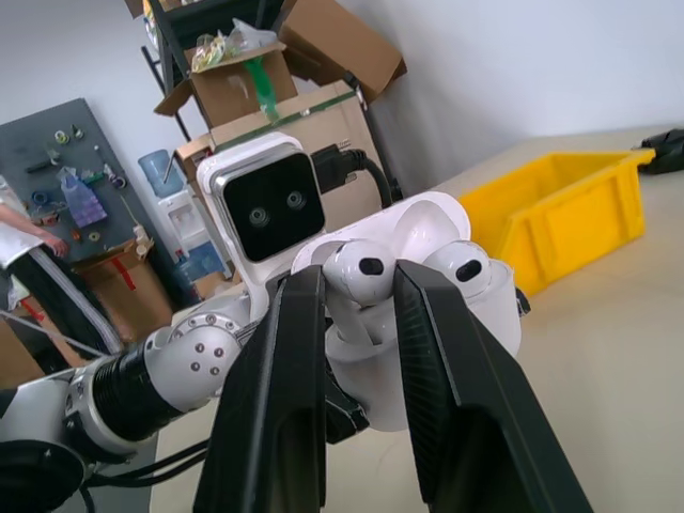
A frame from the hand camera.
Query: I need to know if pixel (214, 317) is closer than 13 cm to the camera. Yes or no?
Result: no
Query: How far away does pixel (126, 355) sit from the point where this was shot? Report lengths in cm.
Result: 25.3 cm
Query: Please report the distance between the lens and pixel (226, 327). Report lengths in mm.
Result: 253 mm
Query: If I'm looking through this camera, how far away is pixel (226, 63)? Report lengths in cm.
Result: 98.6 cm
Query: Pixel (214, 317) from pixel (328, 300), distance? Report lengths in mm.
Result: 166 mm
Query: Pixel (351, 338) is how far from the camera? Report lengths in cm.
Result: 10.6 cm
